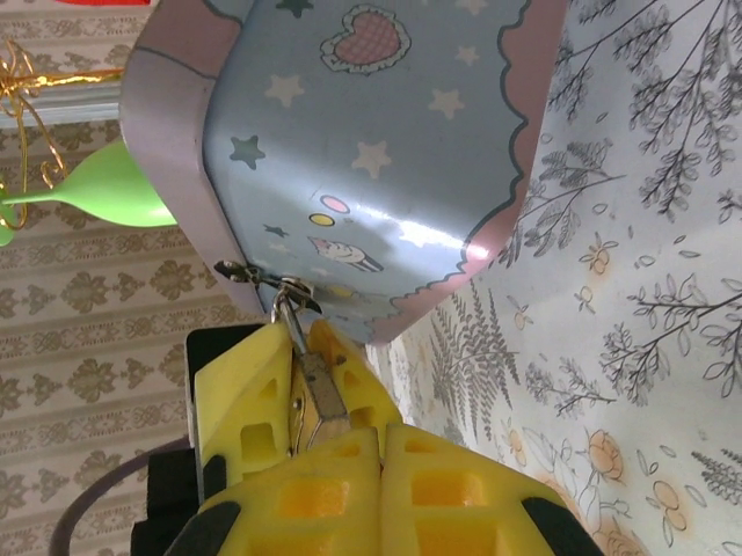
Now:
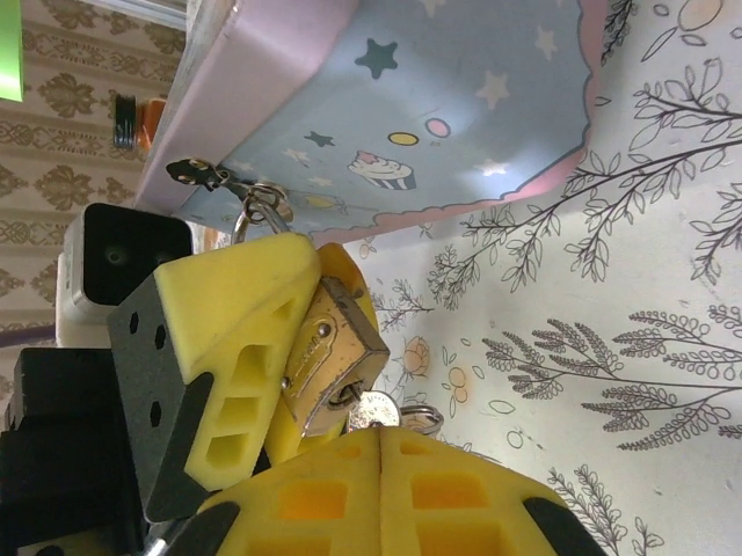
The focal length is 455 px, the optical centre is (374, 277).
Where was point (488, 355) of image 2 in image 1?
[706, 476]
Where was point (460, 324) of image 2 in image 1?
[656, 427]
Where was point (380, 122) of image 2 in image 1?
moved
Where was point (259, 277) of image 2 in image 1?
moved
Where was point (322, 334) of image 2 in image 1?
moved
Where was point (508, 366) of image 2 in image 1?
[740, 499]
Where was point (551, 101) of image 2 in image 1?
moved
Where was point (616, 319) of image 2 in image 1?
out of view
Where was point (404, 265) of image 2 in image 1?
[567, 342]
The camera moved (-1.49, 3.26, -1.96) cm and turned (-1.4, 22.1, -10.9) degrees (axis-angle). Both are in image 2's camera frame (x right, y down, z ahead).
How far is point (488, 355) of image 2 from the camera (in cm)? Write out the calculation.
Same point in image 1: (706, 476)
Lens distortion: small
With the camera's turn undone = (706, 476) rotated by (1.4, -22.1, 10.9) degrees = (454, 468)
Parallax in y = 468 - 355 = 113 px
Pixels from centre = 468 - 277 = 191 px
Depth = (focal length · move down - pixels from centre · move ahead) / parallax = (455 · 3.26 - 191 · (-1.96)) / 113 = (1483.3 - (-374.36)) / 113 = 1857.66 / 113 = 16.4 cm
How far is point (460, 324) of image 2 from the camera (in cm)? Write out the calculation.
Same point in image 1: (656, 427)
Lens distortion: small
With the camera's turn undone = (656, 427) rotated by (1.4, -22.1, 10.9) degrees = (425, 425)
Parallax in y = 425 - 324 = 101 px
Pixels from centre = 425 - 277 = 148 px
Depth = (focal length · move down - pixels from centre · move ahead) / parallax = (455 · 3.26 - 148 · (-1.96)) / 101 = (1483.3 - (-290.08)) / 101 = 1773.38 / 101 = 17.6 cm
